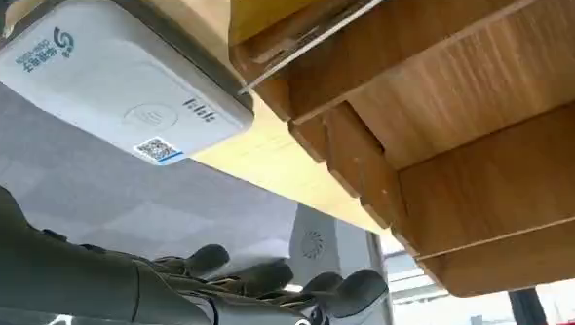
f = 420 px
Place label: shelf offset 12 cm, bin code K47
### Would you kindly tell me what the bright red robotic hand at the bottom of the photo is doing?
The robotic hand at the bottom is dark grey or black rather than bright red, and it doesn't appear to be holding anything.

### dist pixel (107,193) to pixel (100,224), in m?
0.41 m

### Q: distance between the white card sensor seen at (122,86) and pixel (529,318), in m?
3.36 m

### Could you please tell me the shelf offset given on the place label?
12 cm

### Give me the depth of the white card sensor seen at (122,86). Report lengths in m.
0.22 m

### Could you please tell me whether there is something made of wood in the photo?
Yes, there is.

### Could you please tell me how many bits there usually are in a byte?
Eight bits

### Which is farther away in this picture, pixel (100,224) or pixel (33,129)?
Pixel (100,224)

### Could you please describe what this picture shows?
A white electronic device with a printed code lies on a light wooden surface beside a brown wooden structure, with a dark robotic hand along the bottom edge and a bright window in the background.

